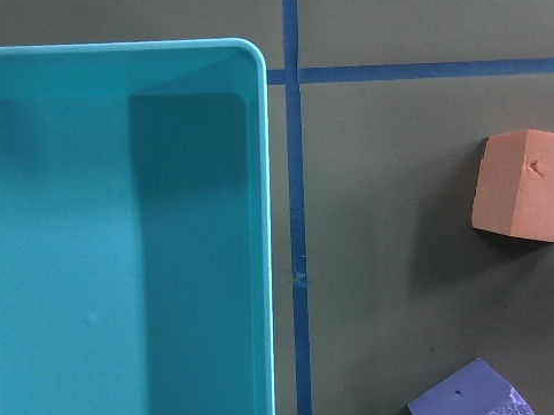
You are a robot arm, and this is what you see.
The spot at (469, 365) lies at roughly 372 millimeters from the camera.
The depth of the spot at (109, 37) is 345 millimeters.
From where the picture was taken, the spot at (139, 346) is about 361 millimeters away.
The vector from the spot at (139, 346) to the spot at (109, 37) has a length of 208 millimeters.
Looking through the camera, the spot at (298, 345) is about 367 millimeters away.
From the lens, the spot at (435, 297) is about 368 millimeters away.
